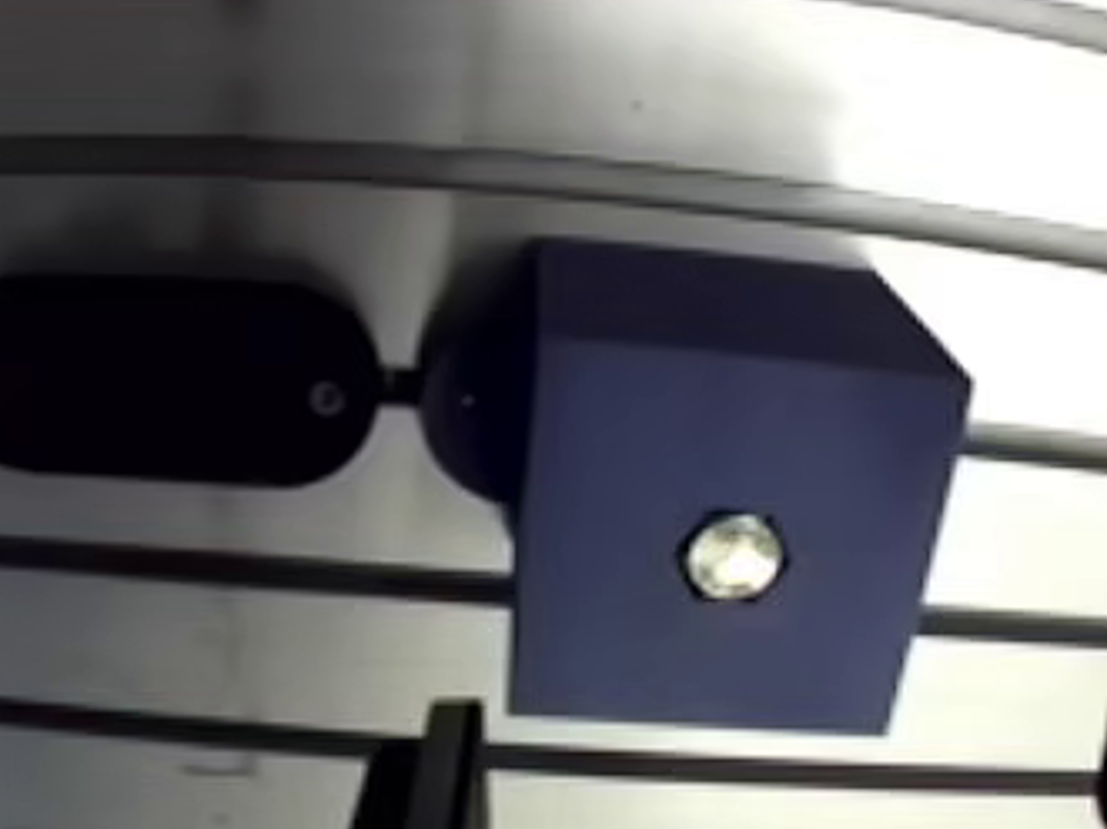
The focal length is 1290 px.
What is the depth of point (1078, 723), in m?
0.334
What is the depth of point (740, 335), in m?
0.218
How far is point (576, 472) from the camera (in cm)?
21.5
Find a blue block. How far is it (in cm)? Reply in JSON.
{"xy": [750, 389], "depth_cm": 20.9}
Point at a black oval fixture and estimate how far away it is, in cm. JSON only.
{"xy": [182, 379], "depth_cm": 26.8}
